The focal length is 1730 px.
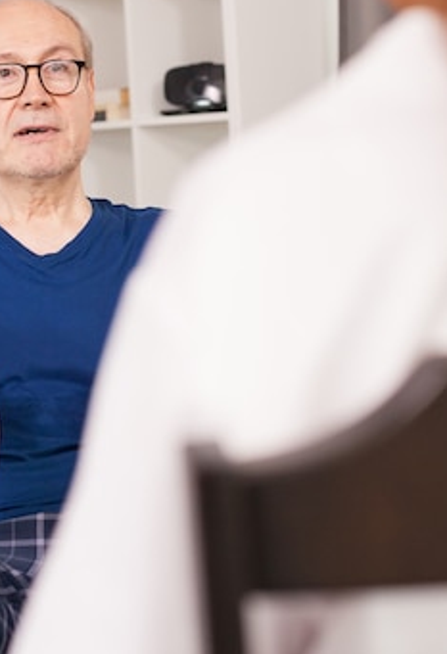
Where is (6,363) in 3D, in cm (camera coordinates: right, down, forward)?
(-27, 5, 218)

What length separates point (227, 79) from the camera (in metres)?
3.78

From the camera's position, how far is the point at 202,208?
2.41 ft

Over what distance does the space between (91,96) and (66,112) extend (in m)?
0.07

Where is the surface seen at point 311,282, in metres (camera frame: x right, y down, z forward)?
(0.04, -0.02, 0.72)

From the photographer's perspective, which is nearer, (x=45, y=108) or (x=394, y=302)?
(x=394, y=302)

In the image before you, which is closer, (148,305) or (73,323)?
(148,305)

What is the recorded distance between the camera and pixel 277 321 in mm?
720

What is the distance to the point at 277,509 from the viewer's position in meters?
0.68

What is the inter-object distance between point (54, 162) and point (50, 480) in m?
0.46

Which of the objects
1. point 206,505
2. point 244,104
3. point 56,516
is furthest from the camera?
point 244,104

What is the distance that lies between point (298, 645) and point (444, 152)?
227 millimetres

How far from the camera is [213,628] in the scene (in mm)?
688

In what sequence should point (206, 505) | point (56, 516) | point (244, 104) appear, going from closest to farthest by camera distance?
point (206, 505) → point (56, 516) → point (244, 104)

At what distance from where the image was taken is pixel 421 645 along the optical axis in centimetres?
75

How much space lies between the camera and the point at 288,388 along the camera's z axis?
28.5 inches

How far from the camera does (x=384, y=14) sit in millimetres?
3472

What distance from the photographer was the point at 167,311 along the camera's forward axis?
2.39ft

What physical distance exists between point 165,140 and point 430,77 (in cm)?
339

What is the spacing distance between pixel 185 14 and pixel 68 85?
1.77 m

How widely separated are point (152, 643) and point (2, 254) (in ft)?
5.00

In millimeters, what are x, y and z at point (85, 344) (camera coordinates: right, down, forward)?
(-175, 22, 2196)

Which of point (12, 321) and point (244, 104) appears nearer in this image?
point (12, 321)
